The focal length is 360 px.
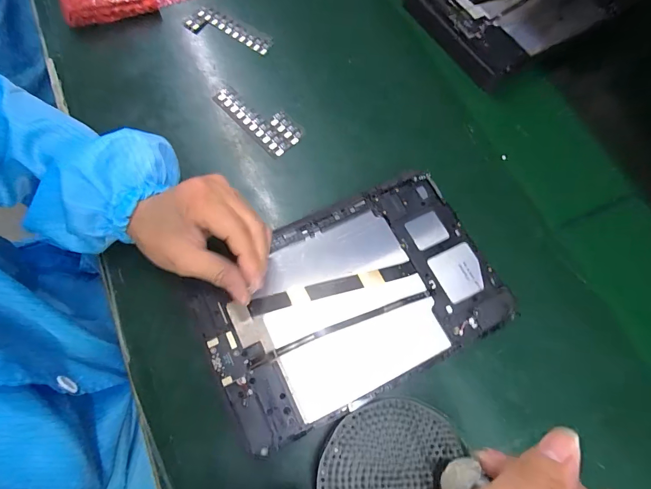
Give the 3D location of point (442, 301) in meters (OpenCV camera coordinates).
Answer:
(0.096, 0.048, 0.304)

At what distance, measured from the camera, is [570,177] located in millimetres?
378

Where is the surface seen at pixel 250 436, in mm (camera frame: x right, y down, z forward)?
(-55, 142, 262)

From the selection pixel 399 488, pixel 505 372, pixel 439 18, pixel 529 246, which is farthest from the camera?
pixel 439 18

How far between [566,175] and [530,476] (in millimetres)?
315

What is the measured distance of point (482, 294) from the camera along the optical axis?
309 millimetres

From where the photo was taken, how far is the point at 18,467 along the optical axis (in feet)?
0.79

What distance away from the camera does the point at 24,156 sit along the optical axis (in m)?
0.27

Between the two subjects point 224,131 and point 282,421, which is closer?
point 282,421

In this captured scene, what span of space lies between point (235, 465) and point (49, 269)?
0.34m

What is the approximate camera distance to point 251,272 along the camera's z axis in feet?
0.81

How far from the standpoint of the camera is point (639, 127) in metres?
0.87

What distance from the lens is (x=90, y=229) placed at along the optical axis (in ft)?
0.86

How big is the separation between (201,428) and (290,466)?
0.07 m

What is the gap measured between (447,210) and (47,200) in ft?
1.09

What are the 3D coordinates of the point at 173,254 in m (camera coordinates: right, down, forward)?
(-0.107, 0.007, 0.248)

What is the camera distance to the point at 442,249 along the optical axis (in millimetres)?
322

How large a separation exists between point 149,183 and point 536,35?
0.43m

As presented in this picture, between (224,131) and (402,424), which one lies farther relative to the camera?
(224,131)

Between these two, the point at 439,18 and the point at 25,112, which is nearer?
the point at 25,112

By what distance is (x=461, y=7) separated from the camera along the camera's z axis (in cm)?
41.5

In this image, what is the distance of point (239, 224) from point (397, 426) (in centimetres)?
19.3

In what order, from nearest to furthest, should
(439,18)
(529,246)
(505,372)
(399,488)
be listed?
(399,488) < (505,372) < (529,246) < (439,18)
